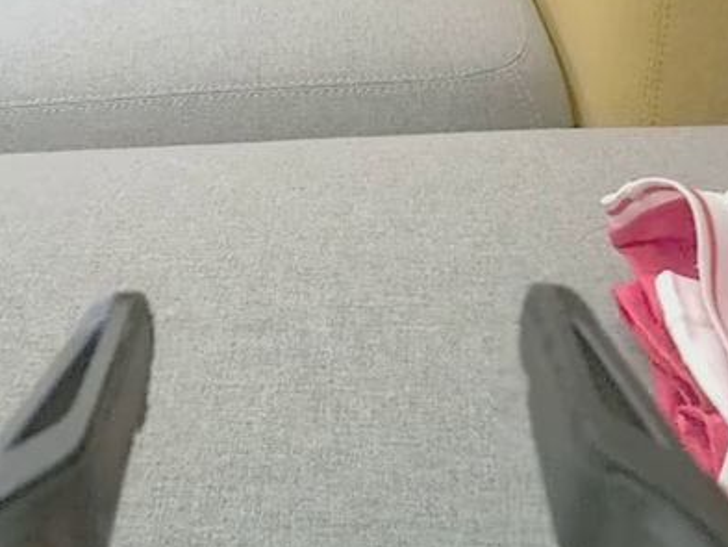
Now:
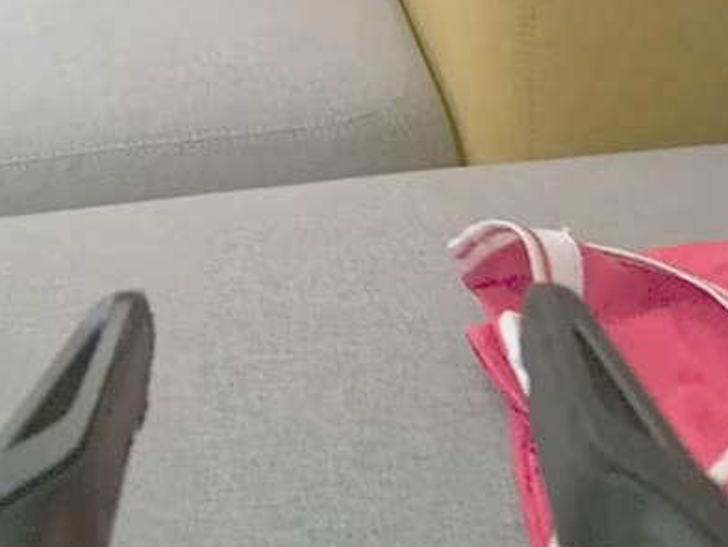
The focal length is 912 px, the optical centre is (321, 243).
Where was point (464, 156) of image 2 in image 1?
[580, 120]
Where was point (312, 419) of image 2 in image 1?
[450, 365]
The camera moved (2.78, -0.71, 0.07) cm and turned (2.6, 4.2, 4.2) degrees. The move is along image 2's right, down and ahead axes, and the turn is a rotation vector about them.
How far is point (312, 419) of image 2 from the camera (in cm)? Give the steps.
Same point in image 1: (450, 365)
Lens distortion: small
With the camera's turn undone = (450, 365) rotated by (-2.6, -4.2, -4.2) degrees = (393, 399)
Disparity in x = 393 − 312 = 81 px
Pixels from centre = 393 − 321 = 72 px
Depth = (focal length × move right − pixels from centre × move ahead) ÷ disparity = (912 × 2.78 − 72 × 0.07) ÷ 81 = (2535.36 − 5.04) ÷ 81 = 2530.32 ÷ 81 = 31.2 cm
